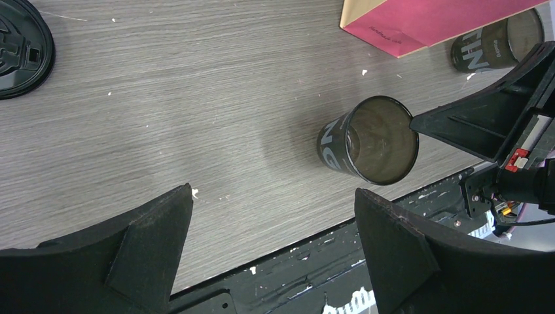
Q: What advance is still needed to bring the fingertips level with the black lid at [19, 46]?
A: About 14.1 cm along the axis.
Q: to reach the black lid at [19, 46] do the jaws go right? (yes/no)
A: No
